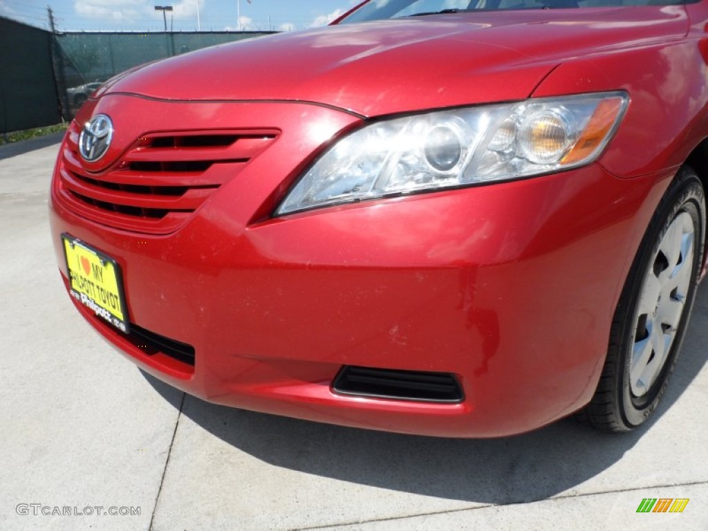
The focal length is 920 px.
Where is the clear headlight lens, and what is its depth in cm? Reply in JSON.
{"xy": [460, 148], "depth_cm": 181.0}
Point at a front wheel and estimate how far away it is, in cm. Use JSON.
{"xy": [653, 310], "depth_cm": 219.1}
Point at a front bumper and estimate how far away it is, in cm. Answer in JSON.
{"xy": [382, 290], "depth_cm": 177.1}
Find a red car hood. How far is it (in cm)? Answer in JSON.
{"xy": [405, 57], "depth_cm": 196.5}
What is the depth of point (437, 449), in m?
2.233
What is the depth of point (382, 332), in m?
1.802
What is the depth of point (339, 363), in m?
1.865
